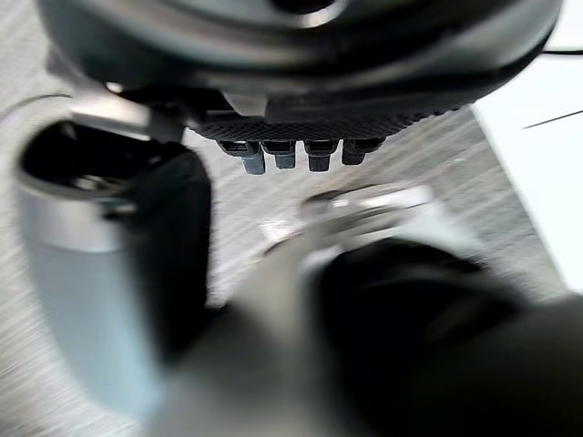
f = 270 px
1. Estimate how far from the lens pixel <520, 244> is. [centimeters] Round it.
60 cm
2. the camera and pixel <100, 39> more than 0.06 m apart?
nope
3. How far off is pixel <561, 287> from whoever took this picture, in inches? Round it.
24 in
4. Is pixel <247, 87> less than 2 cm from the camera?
nope
